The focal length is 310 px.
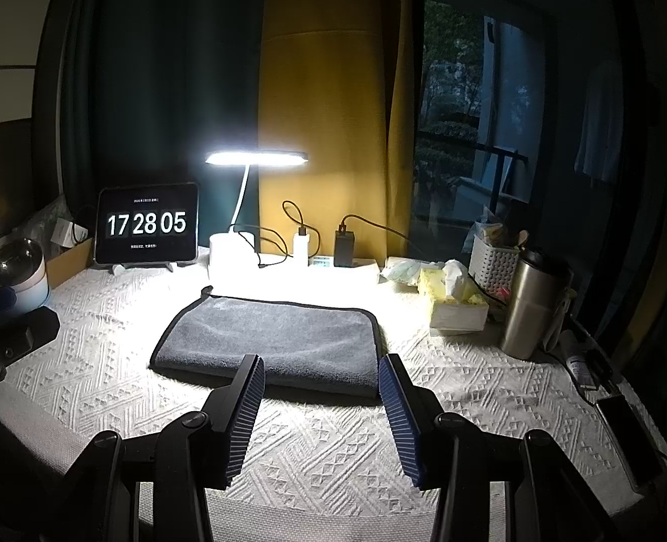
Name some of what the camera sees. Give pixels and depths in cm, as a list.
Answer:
- tissue box (455, 303): 43.5 cm

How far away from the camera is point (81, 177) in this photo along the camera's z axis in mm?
564

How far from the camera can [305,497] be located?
0.223 meters

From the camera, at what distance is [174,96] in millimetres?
559

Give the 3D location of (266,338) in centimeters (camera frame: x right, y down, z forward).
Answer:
(-9.5, 9.6, 42.5)

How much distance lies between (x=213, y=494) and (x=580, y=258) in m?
2.091

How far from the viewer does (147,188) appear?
1.957 feet

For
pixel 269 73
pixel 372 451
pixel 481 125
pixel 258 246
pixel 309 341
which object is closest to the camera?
pixel 372 451

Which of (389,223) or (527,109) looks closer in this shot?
(389,223)

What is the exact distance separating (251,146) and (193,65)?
0.238 meters

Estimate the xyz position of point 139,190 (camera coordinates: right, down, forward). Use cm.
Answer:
(-44.0, -18.7, 59.0)

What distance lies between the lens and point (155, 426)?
0.870 ft

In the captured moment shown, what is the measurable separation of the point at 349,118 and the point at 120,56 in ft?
1.896

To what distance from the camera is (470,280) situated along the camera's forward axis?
480 mm

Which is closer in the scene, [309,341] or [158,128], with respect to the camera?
[309,341]

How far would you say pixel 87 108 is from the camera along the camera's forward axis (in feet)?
1.642

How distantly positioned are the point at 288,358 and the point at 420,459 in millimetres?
310

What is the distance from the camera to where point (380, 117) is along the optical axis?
1.708 feet
